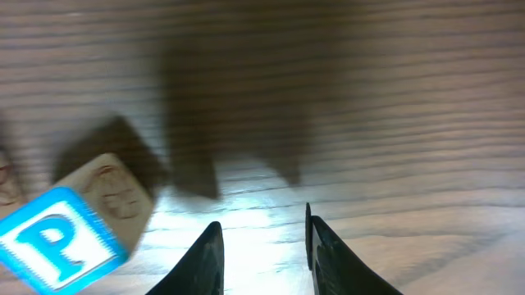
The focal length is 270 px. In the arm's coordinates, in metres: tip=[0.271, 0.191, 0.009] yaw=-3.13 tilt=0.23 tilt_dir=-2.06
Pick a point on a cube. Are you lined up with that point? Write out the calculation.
Cube: at (62, 250)
Spot straight below the gripper: (254, 215)
Offset right in the picture ≈ -0.058 m
Offset up in the picture ≈ 0.009 m, ignoring height (the point only appears below the landing spot because of the viewpoint)
Picture right, in the arm's axes = (cos(yaw), sin(yaw)) = (cos(-3.13), sin(-3.13)) = (-1.000, -0.012)
Picture up, in the arm's axes = (-sin(yaw), cos(yaw)) = (0.012, -1.000)
Move = offset right × picture right + offset up × picture up = -0.058 × (-1.000, -0.012) + 0.009 × (0.012, -1.000) = (0.058, -0.008) m
Goal = tip + move = (0.271, 0.191) + (0.058, -0.008) = (0.329, 0.183) m
Distance to move = √(0.058² + (-0.008)²) = 0.059 m
Lined up (within 0.02 m)? 0.059 ≥ 0.02, so no
